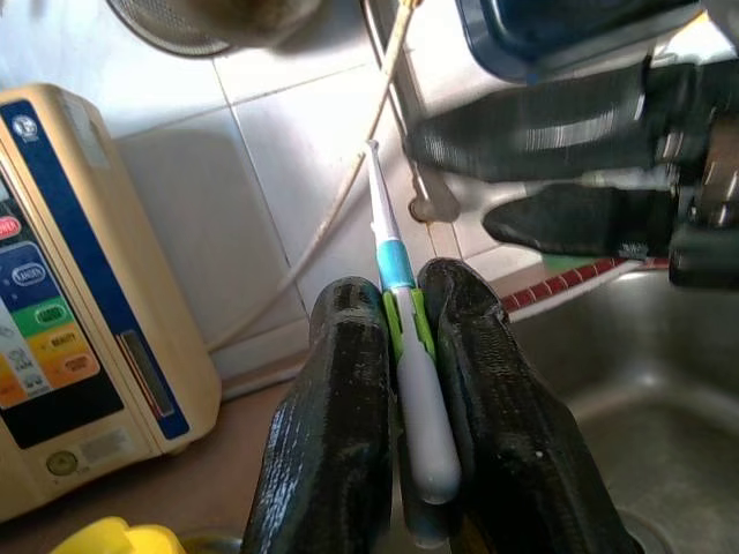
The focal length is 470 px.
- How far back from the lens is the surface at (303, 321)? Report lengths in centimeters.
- Around 52 cm
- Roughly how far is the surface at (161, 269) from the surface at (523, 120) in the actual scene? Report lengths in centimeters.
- Around 35 cm
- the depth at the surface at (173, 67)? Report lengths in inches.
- Around 18 in
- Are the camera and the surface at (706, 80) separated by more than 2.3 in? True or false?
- True
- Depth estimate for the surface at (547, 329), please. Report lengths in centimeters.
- Around 47 cm
